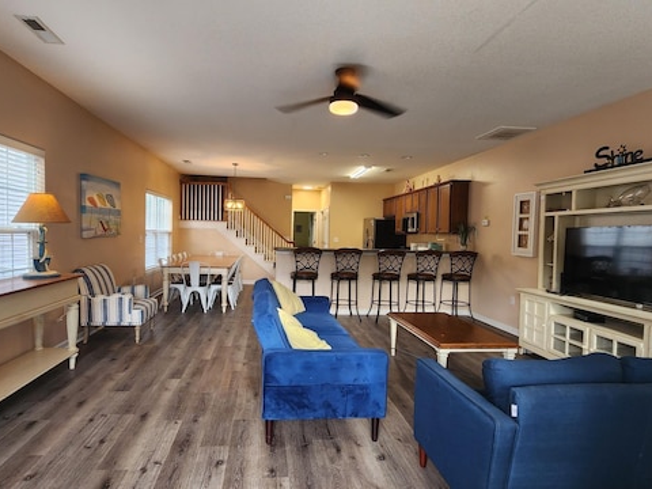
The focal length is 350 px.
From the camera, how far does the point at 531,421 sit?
1.48 metres

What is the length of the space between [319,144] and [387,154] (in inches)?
54.4

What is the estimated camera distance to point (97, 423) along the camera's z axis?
2394mm

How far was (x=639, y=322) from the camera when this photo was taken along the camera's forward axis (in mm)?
3195

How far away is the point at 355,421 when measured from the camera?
269cm

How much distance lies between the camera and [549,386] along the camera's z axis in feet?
5.00

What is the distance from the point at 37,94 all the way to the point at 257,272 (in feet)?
21.9

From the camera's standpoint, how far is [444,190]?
6.69 meters

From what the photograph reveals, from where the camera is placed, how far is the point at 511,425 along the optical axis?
146cm

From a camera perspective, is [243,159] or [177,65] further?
[243,159]

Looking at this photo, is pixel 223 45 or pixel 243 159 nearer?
pixel 223 45

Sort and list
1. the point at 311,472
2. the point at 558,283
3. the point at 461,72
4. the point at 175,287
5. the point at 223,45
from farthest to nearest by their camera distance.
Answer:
the point at 175,287 → the point at 558,283 → the point at 461,72 → the point at 223,45 → the point at 311,472

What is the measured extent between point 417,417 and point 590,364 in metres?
0.95

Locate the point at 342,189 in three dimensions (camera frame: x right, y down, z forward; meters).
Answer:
(0.42, -1.57, 9.93)

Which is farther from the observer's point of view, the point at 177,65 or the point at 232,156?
the point at 232,156

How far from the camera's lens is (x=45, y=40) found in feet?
8.19

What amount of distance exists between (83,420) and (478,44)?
405cm

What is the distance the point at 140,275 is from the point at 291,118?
4.04 meters

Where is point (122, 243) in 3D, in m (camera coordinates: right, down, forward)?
(-3.25, -0.01, 5.24)

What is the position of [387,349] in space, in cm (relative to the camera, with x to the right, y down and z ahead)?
(73, 130, 436)

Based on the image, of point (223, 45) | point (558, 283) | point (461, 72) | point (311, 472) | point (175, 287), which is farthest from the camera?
point (175, 287)

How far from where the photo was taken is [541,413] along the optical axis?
1489 mm

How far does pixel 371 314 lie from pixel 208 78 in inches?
182
